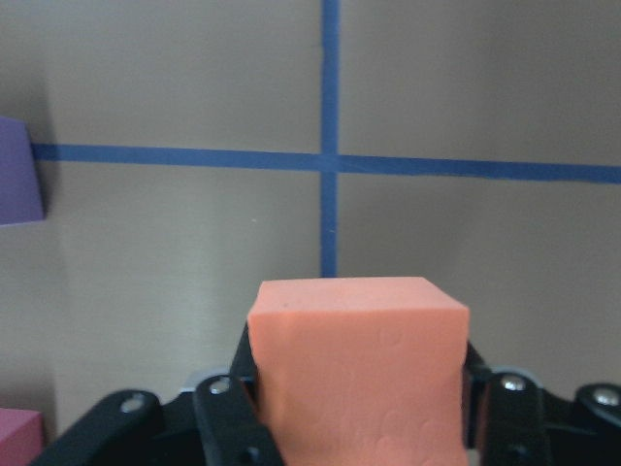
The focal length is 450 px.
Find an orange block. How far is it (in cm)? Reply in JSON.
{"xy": [359, 356], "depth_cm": 12.3}
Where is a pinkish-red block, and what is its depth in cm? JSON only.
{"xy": [20, 424], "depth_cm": 27.7}
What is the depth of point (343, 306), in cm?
12.8
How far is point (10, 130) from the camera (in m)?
0.255
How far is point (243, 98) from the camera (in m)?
0.259
